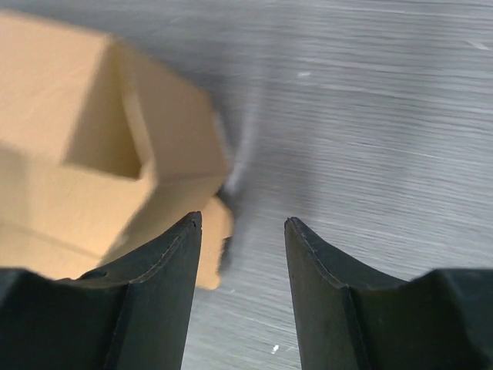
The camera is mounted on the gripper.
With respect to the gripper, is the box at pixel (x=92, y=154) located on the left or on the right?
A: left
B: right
A

